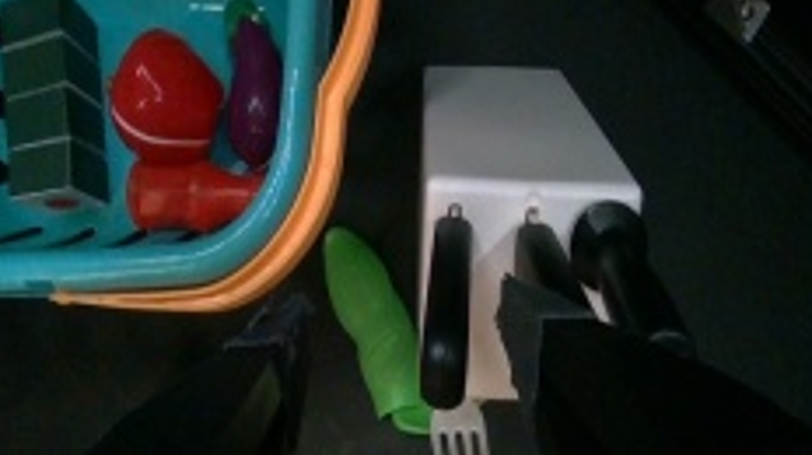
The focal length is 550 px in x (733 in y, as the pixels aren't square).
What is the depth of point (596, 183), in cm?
16.8
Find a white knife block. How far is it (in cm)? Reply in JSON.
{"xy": [505, 148], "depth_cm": 19.3}
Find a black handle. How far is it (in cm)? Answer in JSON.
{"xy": [446, 327], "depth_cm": 14.5}
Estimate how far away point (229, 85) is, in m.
0.314
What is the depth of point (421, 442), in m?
0.292
